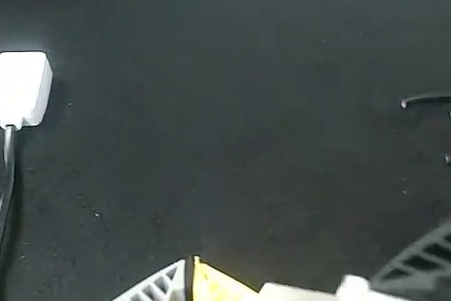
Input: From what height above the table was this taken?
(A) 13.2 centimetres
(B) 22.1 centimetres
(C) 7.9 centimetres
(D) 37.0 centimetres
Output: B
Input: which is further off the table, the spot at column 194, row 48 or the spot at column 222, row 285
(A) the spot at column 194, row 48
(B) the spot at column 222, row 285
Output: B
